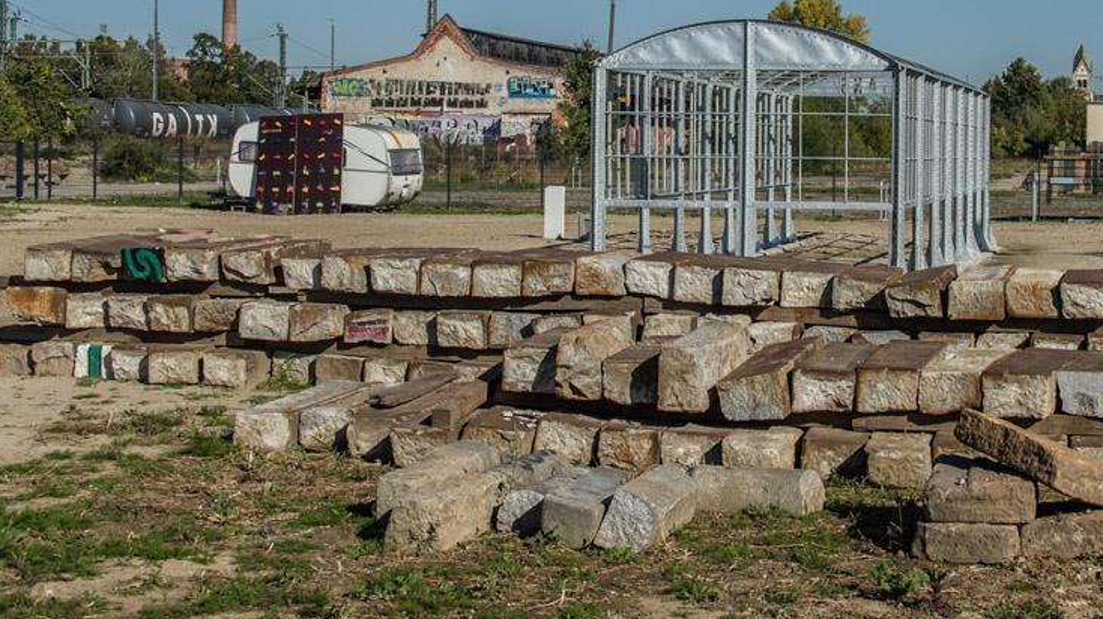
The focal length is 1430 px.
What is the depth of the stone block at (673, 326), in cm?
985.9
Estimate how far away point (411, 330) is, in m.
10.570
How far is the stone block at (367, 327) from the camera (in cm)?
1069.5
